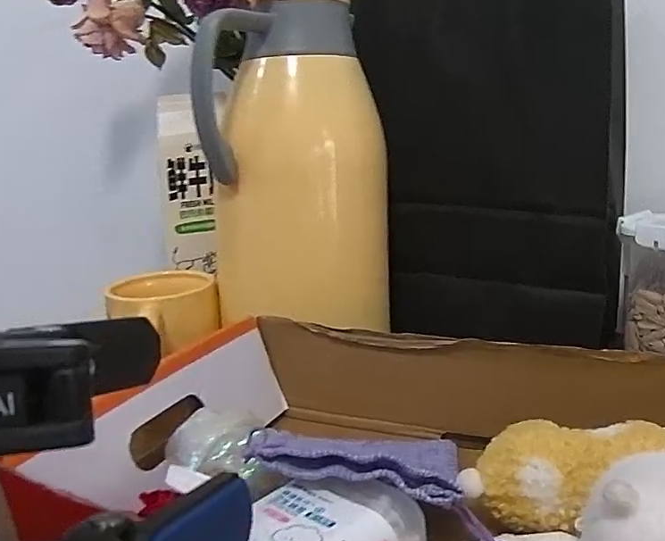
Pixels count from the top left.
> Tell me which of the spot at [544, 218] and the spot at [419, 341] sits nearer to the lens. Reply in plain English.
Closer: the spot at [419, 341]
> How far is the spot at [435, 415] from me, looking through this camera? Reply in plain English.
It's 403 millimeters away.
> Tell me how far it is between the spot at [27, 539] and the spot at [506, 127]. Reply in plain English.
They're about 456 millimeters apart.
